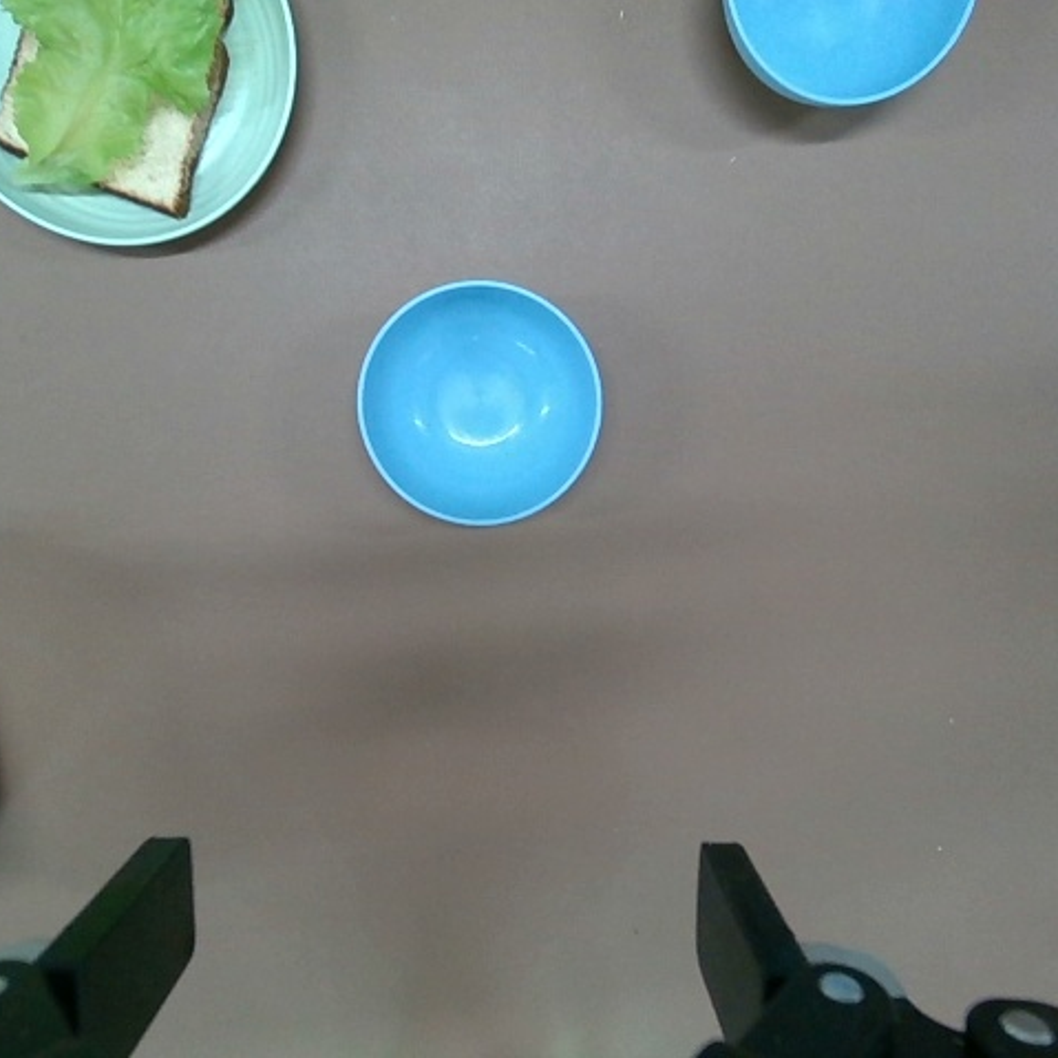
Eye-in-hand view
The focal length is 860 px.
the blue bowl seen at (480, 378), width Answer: approx. 13.5 cm
